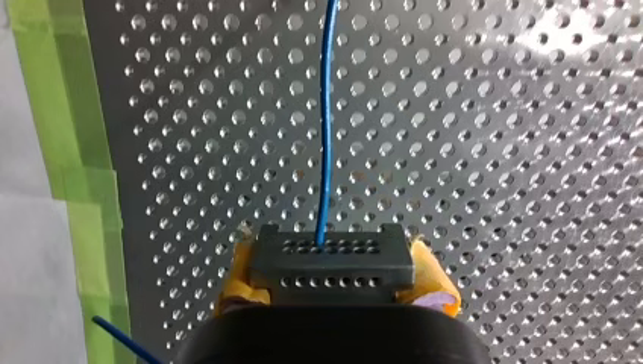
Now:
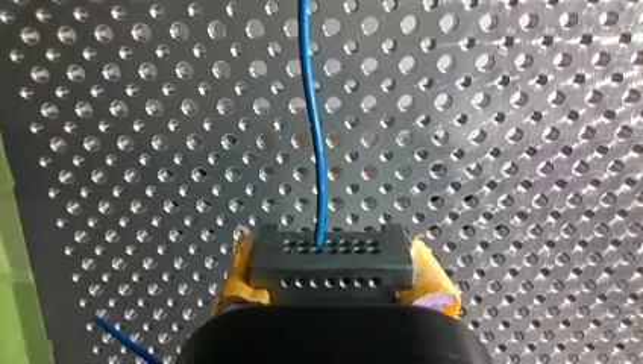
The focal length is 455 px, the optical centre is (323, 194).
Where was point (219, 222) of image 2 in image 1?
hidden
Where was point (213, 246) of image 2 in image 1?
hidden
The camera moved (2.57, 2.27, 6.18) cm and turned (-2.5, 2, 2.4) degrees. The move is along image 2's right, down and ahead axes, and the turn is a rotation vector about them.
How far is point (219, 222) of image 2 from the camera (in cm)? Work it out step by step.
Same point in image 1: hidden, so can't triangulate
Estimated depth ≈ 28.3 cm
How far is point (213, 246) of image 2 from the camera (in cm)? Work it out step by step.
Same point in image 1: hidden, so can't triangulate
Estimated depth ≈ 28.8 cm
